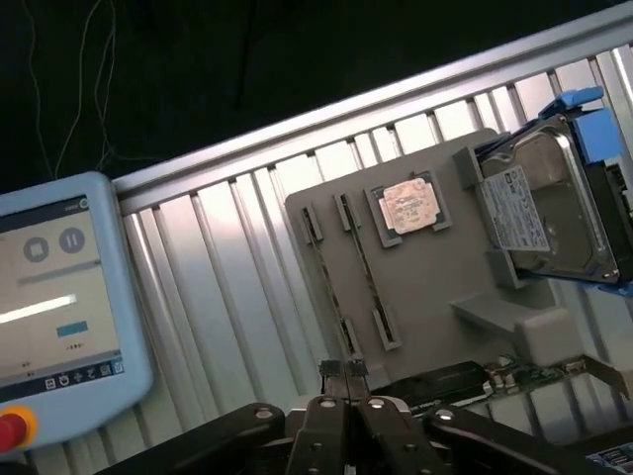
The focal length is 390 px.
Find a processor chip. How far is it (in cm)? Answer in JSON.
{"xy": [409, 207], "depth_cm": 34.7}
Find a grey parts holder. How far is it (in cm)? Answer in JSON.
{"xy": [386, 287], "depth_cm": 36.0}
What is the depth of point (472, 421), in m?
0.093
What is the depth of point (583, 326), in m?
0.361
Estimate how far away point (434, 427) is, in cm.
9.4
